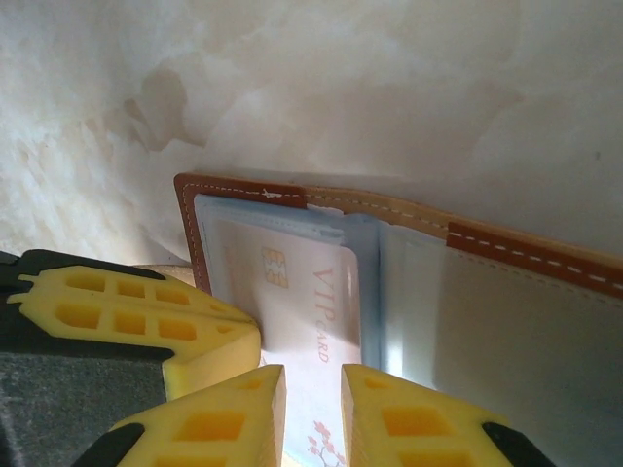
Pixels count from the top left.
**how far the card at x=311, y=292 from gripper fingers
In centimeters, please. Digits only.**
2.3

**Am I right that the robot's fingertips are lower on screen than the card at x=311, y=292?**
yes

